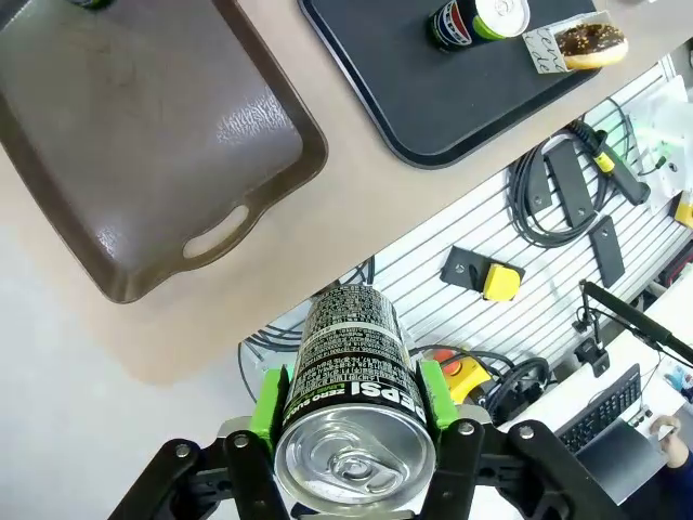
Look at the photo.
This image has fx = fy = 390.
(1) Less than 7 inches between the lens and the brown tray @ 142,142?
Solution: No
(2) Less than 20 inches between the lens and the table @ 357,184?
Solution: Yes
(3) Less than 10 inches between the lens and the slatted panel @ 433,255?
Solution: No
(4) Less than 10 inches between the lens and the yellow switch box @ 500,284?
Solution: No
